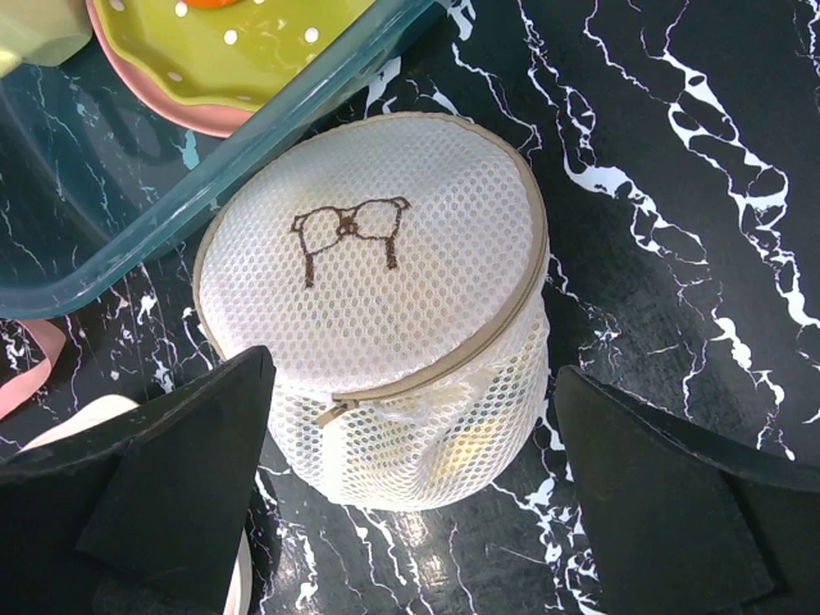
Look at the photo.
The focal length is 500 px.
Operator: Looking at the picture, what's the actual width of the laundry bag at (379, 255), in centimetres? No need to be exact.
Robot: The width of the laundry bag at (379, 255) is 16 cm.
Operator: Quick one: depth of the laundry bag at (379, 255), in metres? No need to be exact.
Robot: The range from the camera to the laundry bag at (379, 255) is 0.21 m.
